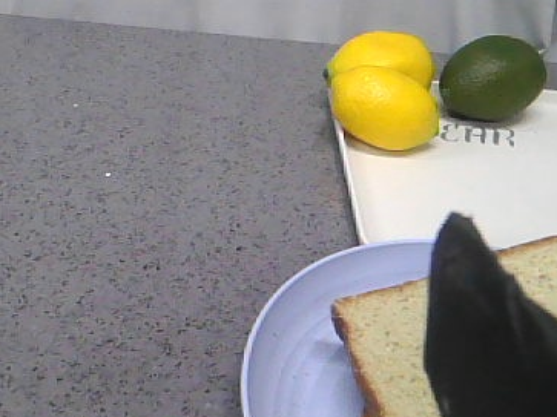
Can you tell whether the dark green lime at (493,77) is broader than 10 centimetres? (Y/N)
N
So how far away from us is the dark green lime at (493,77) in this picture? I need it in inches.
22.4
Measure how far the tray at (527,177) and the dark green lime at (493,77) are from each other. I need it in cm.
8.3
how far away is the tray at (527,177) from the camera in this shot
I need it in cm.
53.3
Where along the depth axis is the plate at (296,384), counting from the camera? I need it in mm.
339
